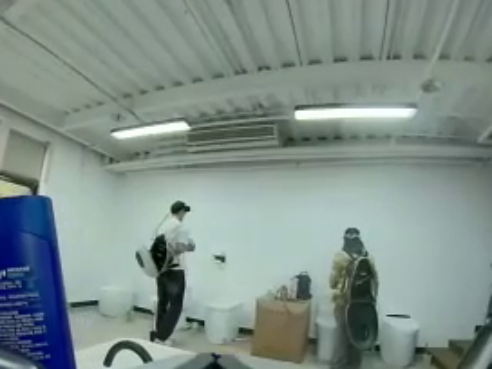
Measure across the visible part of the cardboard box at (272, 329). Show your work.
Real size ≈ 56.7 cm
Opposite edges: (253, 327), (306, 333)
Size in pixels = √((306 − 253)² + (333 − 327)²) = 53 px
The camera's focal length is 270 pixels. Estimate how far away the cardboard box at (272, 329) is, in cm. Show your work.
Depth = focal length × real size ÷ size in pixels = 270 × 56.7 ÷ 53 = 288.8 cm
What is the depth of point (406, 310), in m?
2.99
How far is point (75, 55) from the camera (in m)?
2.31
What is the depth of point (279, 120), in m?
3.26
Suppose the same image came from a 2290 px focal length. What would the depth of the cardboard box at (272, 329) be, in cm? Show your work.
Depth = focal length × real size ÷ size in pixels = 2290 × 56.7 ÷ 53 = 2449.9 cm
